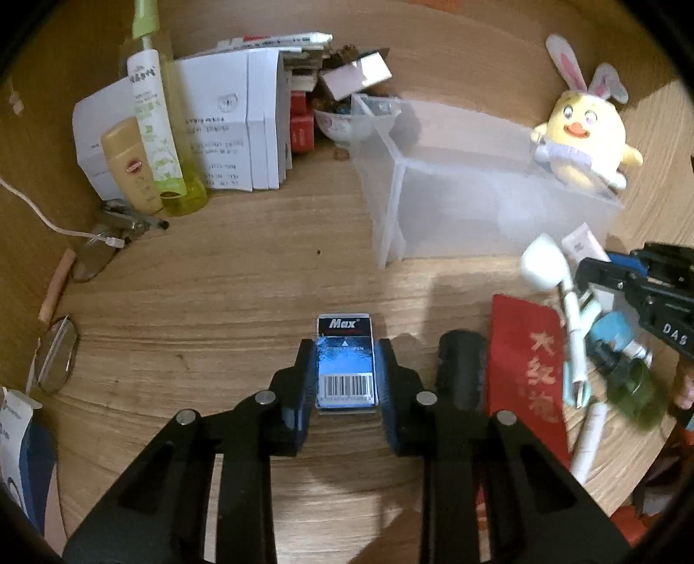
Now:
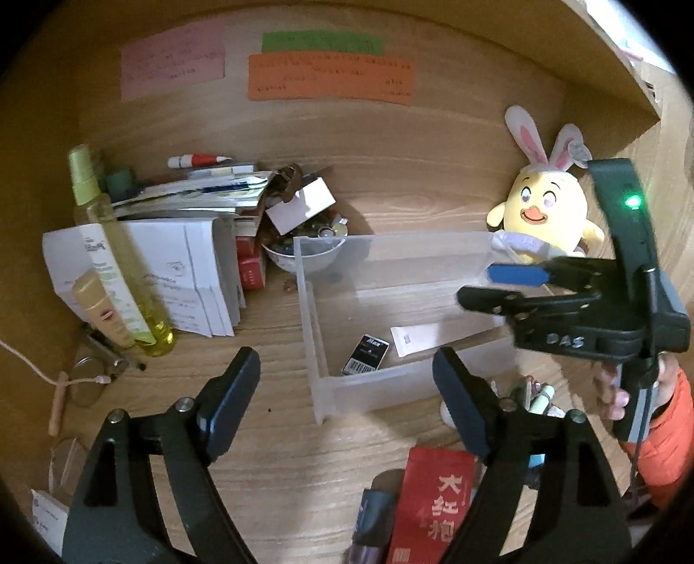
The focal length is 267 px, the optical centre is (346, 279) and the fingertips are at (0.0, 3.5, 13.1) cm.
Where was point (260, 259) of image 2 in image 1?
[312, 120]
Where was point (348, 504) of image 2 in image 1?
[420, 357]
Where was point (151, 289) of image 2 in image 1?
[191, 137]
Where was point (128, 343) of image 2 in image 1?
[152, 207]
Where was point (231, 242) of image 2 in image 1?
[286, 95]
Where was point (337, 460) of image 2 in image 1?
[405, 309]
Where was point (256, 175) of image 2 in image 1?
[319, 34]
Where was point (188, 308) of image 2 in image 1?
[230, 155]
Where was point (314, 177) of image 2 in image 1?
[371, 52]
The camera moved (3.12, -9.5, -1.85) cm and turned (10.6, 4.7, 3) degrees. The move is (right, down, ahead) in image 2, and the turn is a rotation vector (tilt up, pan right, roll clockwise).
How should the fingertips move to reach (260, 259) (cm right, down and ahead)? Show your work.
In image 1: (312, 120)
Lens distortion: too large to triangulate
Depth by eye ≈ 28.1 cm
Right of the camera ≈ -9.4 cm
Down from the camera ≈ -2.3 cm
Offset = (right, down, depth) - fingertips = (-9.4, -2.3, 28.1) - (0.0, 3.5, 13.1) = (-9.4, -5.8, 15.0) cm
Would the fingertips close on that exact spot? no
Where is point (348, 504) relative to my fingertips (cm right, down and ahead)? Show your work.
In image 1: (420, 357)
Lens distortion: too large to triangulate
Depth by eye ≈ 14.3 cm
Right of the camera ≈ 0.1 cm
Down from the camera ≈ 16.4 cm
Offset = (right, down, depth) - fingertips = (0.1, 16.4, 14.3) - (0.0, 3.5, 13.1) = (0.1, 12.9, 1.2) cm
Would the fingertips close on that exact spot? no
